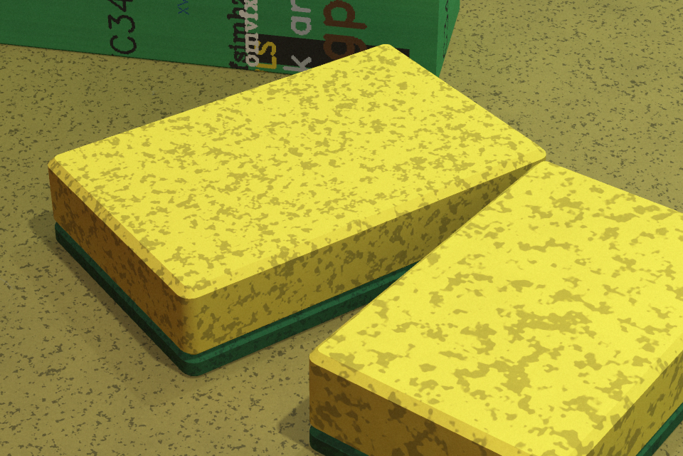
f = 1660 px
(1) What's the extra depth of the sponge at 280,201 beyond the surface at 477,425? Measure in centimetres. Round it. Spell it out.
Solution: seven centimetres
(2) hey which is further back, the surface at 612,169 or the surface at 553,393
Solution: the surface at 612,169
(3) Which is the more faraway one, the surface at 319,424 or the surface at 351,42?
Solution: the surface at 351,42
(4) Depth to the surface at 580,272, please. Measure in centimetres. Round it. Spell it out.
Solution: forty centimetres
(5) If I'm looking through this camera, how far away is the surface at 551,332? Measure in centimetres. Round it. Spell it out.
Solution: thirty-eight centimetres
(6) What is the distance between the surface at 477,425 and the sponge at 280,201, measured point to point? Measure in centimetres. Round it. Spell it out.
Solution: ten centimetres
